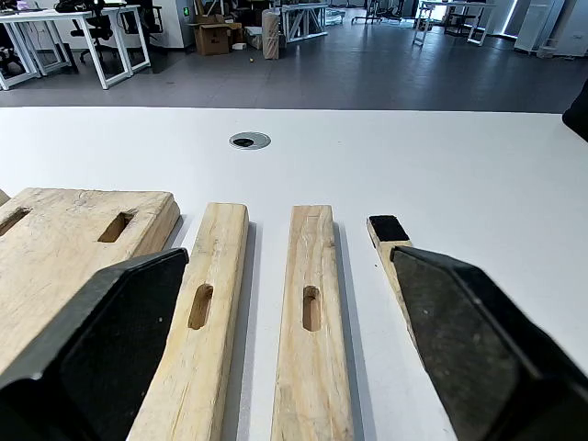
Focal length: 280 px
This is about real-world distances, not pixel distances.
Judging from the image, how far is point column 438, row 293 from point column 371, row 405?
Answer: About 0.109 m
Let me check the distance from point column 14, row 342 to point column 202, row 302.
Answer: About 0.095 m
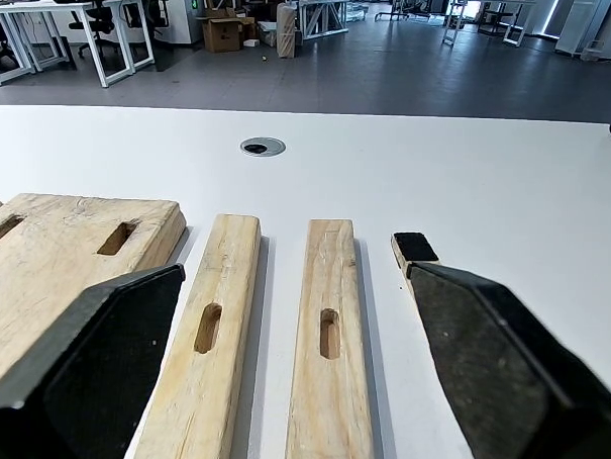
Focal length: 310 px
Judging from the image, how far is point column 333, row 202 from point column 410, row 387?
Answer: About 0.184 m
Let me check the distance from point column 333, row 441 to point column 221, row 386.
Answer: About 0.055 m
